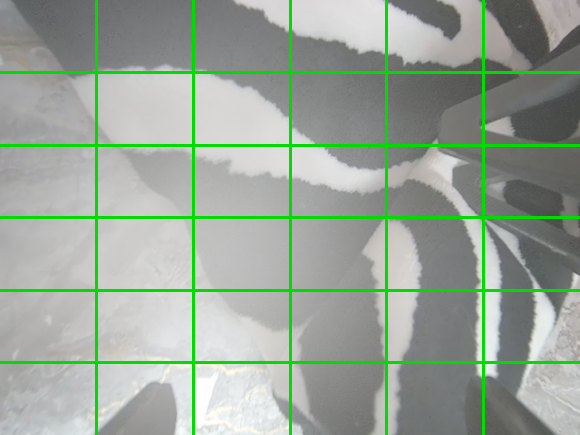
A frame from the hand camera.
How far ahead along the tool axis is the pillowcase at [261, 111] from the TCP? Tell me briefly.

Approximately 7.4 centimeters.

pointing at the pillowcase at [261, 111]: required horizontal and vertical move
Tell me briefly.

Roughly 2.4 centimeters to the left and 4.9 centimeters up.

